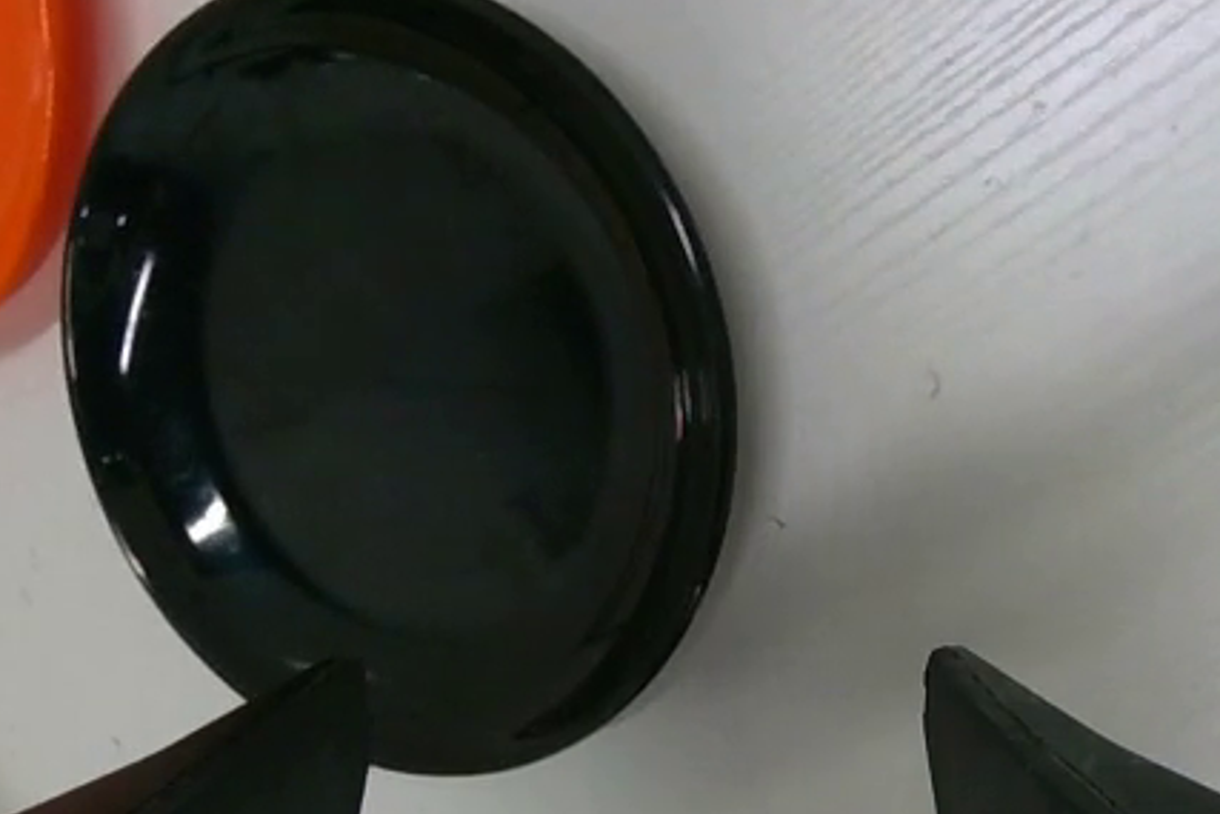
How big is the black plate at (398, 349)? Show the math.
Physical size ≈ 14.8 cm
Edges: (216, 1), (581, 731)
Apparent size = sqrt((581 - 216)^2 + (731 - 1)^2) = 816 px
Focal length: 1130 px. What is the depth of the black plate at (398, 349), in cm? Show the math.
Distance from the camera = focal length * physical size / apparent size = 1130 * 14.8 / 816 = 20.5 cm
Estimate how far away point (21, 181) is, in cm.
24.3
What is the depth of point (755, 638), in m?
0.210
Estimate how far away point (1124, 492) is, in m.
0.177
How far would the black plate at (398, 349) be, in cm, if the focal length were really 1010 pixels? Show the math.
Distance from the camera = focal length * physical size / apparent size = 1010 * 14.8 / 816 = 18.3 cm
